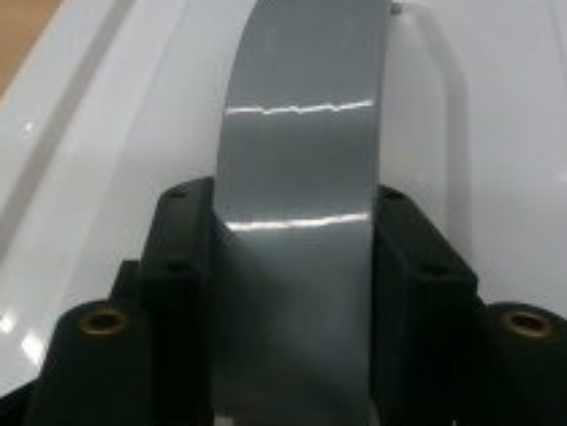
distance camera to the surface at (386, 321): 85 mm
distance camera to the surface at (50, 55): 200 mm
distance camera to the surface at (514, 17): 219 mm
distance camera to the surface at (392, 280): 84 mm
distance camera to the surface at (297, 169): 95 mm
distance camera to the surface at (107, 161): 188 mm
